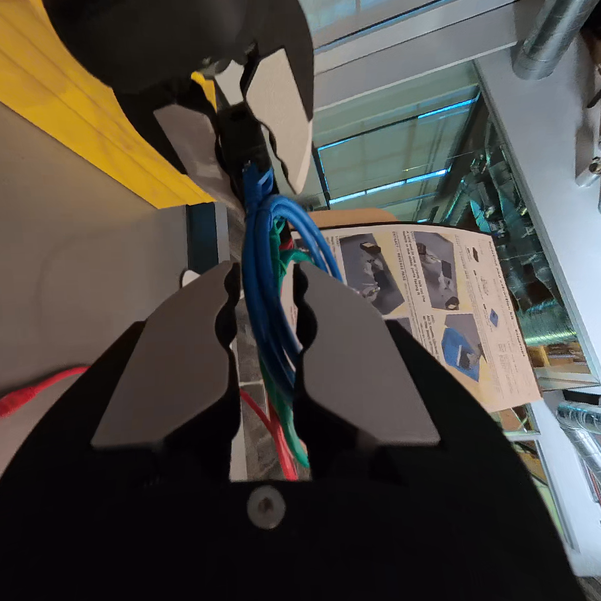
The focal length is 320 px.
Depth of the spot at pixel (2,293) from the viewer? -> 22.5 centimetres
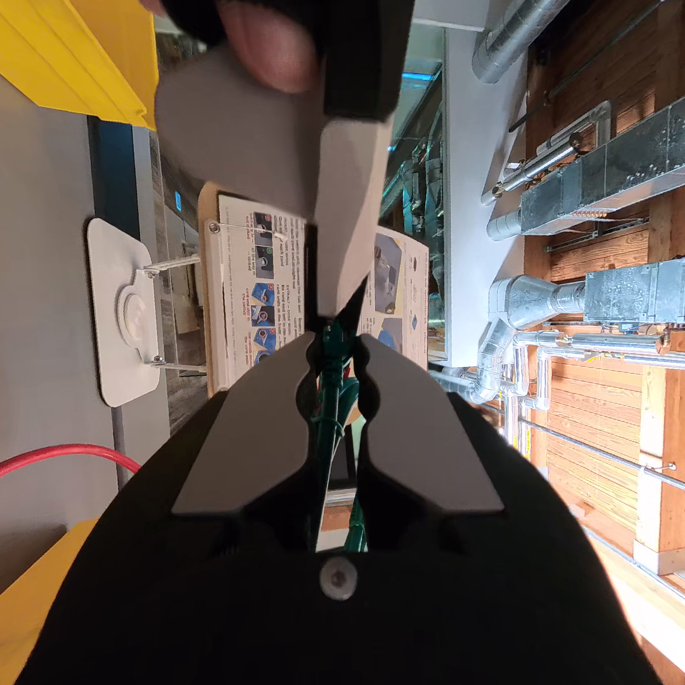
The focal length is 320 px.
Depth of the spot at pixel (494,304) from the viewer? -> 293.3 centimetres
